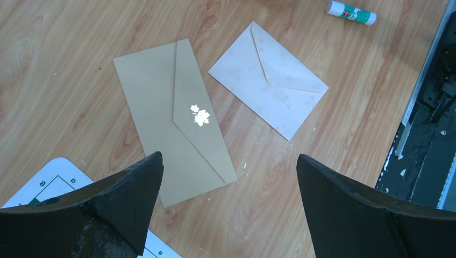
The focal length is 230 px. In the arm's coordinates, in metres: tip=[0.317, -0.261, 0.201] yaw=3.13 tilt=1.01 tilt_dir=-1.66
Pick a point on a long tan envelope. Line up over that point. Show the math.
Long tan envelope: pixel (175, 115)
Going straight down, the gripper lands at: (212, 158)
Error right in the image ≈ -0.055 m
Error up in the image ≈ 0.059 m
Image right, in the arm's axes = (cos(yaw), sin(yaw)) = (cos(3.13), sin(3.13)) = (-1.000, 0.012)
Image up, in the arm's axes = (-sin(yaw), cos(yaw)) = (-0.012, -1.000)
Move = error right × image right + error up × image up = -0.055 × (-1.000, 0.012) + 0.059 × (-0.012, -1.000) = (0.054, -0.060) m
Goal = tip + move = (0.317, -0.261) + (0.054, -0.060) = (0.371, -0.321) m
Distance to move = √(0.054² + (-0.060)²) = 0.081 m
Already lined up (within 0.02 m)? 0.081 ≥ 0.02, so no
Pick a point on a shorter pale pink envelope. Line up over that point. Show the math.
Shorter pale pink envelope: pixel (269, 80)
Going straight down, the gripper lands at: (212, 158)
Error right in the image ≈ 0.084 m
Error up in the image ≈ 0.120 m
Image right, in the arm's axes = (cos(yaw), sin(yaw)) = (cos(3.13), sin(3.13)) = (-1.000, 0.012)
Image up, in the arm's axes = (-sin(yaw), cos(yaw)) = (-0.012, -1.000)
Move = error right × image right + error up × image up = 0.084 × (-1.000, 0.012) + 0.120 × (-0.012, -1.000) = (-0.085, -0.119) m
Goal = tip + move = (0.317, -0.261) + (-0.085, -0.119) = (0.232, -0.380) m
Distance to move = √((-0.085)² + (-0.119)²) = 0.146 m
Already lined up (within 0.02 m)? 0.146 ≥ 0.02, so no
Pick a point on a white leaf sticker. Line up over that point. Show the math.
White leaf sticker: pixel (200, 115)
Going straight down, the gripper lands at: (212, 158)
Error right in the image ≈ -0.020 m
Error up in the image ≈ 0.062 m
Image right, in the arm's axes = (cos(yaw), sin(yaw)) = (cos(3.13), sin(3.13)) = (-1.000, 0.012)
Image up, in the arm's axes = (-sin(yaw), cos(yaw)) = (-0.012, -1.000)
Move = error right × image right + error up × image up = -0.020 × (-1.000, 0.012) + 0.062 × (-0.012, -1.000) = (0.019, -0.062) m
Goal = tip + move = (0.317, -0.261) + (0.019, -0.062) = (0.336, -0.323) m
Distance to move = √(0.019² + (-0.062)²) = 0.065 m
Already lined up (within 0.02 m)? 0.065 ≥ 0.02, so no
